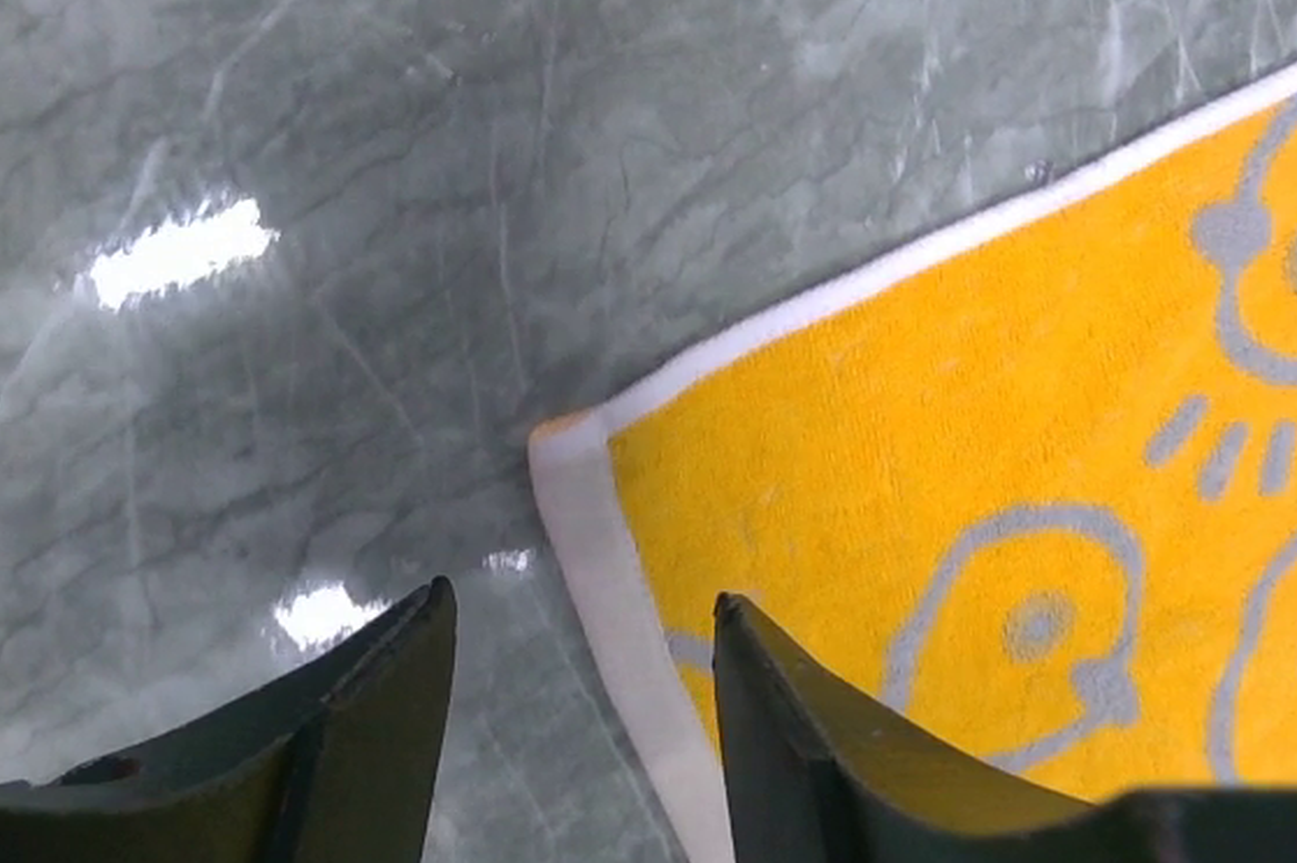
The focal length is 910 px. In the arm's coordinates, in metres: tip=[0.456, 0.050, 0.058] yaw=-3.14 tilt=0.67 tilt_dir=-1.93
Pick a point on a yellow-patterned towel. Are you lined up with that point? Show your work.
Yellow-patterned towel: pixel (1031, 467)
Spot straight below the gripper: (534, 533)
Error right in the image ≈ 0.121 m
Error up in the image ≈ 0.009 m
Image right, in the arm's axes = (cos(yaw), sin(yaw)) = (cos(-3.14), sin(-3.14)) = (-1.000, -0.002)
Image up, in the arm's axes = (-sin(yaw), cos(yaw)) = (0.002, -1.000)
Move = error right × image right + error up × image up = 0.121 × (-1.000, -0.002) + 0.009 × (0.002, -1.000) = (-0.121, -0.009) m
Target = tip + move = (0.456, 0.050) + (-0.121, -0.009) = (0.335, 0.041) m
Distance to move = √((-0.121)² + (-0.009)²) = 0.121 m
Lined up (within 0.02 m)? 0.121 ≥ 0.02, so no
